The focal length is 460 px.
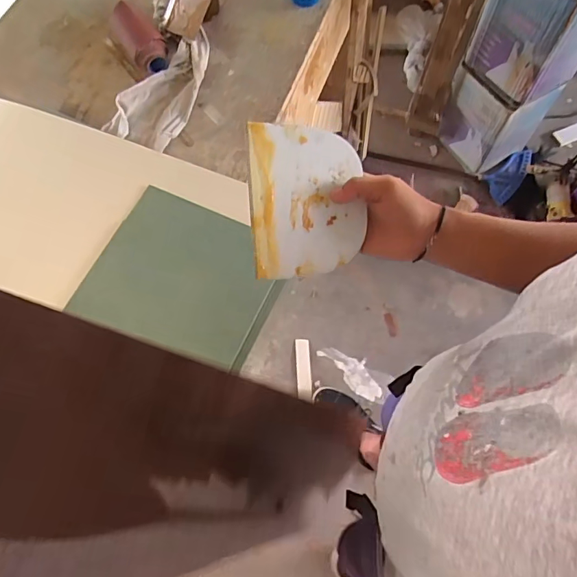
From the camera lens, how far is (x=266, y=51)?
0.801m

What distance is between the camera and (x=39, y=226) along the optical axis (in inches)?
26.18

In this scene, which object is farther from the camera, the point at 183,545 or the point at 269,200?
the point at 183,545

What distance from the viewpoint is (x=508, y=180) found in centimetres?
161.6

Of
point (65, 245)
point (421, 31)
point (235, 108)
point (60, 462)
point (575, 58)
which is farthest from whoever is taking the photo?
point (421, 31)

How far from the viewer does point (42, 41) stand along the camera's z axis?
79.8 cm

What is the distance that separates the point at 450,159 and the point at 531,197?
0.312 meters

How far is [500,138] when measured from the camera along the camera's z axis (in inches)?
57.87

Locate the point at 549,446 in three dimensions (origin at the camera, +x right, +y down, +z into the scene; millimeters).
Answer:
(128, 77, 236)

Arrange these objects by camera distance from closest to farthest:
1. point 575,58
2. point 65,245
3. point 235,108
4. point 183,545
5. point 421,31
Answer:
point 183,545 < point 65,245 < point 235,108 < point 575,58 < point 421,31

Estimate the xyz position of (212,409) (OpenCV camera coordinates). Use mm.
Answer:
(-92, 144, 582)

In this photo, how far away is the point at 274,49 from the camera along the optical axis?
797 mm

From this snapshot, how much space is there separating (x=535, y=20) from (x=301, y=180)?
1091 mm

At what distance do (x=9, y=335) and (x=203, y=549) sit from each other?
1.388 ft

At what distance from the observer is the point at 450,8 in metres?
1.159

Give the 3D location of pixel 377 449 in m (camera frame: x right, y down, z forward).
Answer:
(0.228, 0.405, 1.235)

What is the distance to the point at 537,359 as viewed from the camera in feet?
0.906

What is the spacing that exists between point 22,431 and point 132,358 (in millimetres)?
102

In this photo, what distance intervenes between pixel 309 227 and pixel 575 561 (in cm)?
32.0

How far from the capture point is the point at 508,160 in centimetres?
163.1

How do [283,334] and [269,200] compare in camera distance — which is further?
[283,334]

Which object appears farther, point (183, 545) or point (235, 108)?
point (235, 108)

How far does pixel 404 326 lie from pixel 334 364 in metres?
0.250
